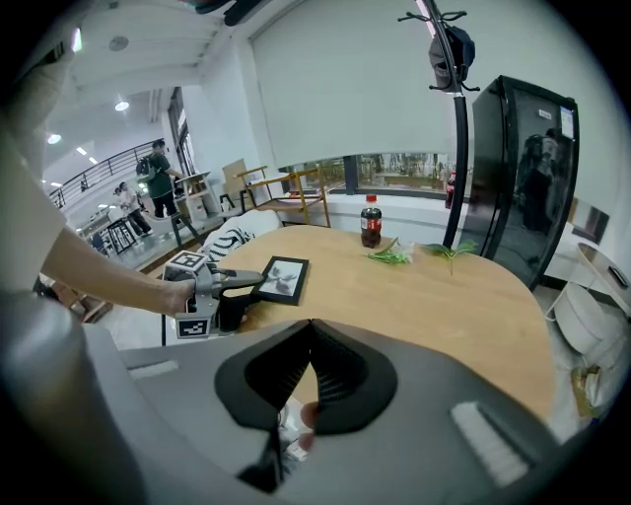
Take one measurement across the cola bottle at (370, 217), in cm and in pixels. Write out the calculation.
Physical size ≈ 15.1 cm
Endpoints: (369, 247), (372, 194)
Apparent size = √((372 − 369)² + (247 − 194)²) = 53 px
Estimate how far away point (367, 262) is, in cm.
39.1
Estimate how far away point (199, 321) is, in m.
0.176
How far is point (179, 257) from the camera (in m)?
0.221
